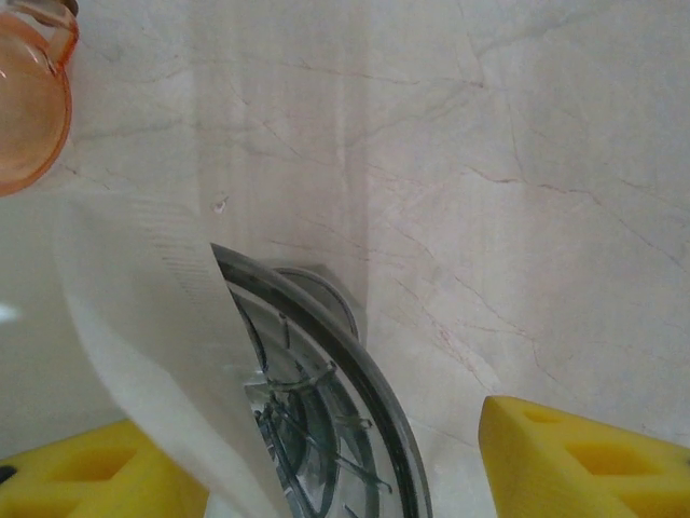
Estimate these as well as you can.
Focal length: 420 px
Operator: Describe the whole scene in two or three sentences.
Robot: A pale, marble-patterned surface with thin reddish-brown veins fills most of the view. A clear ribbed glass vessel sits near the bottom, partly covered by a whitish paper filter, and part of a see-through orange cup shows at the upper left. The yellow fingers of a gripper come in from the bottom left and bottom right.
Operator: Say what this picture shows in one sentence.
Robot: It shows a gripper with yellow fingers above a marble-patterned surface, with a pale paper filter, a ribbed clear glass vessel and part of an orange see-through cup in view.
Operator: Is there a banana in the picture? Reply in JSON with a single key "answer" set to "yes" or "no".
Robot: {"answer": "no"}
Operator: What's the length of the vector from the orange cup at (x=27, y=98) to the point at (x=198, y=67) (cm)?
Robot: 9.6
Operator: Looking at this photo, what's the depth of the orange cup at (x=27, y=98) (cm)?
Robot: 23.3
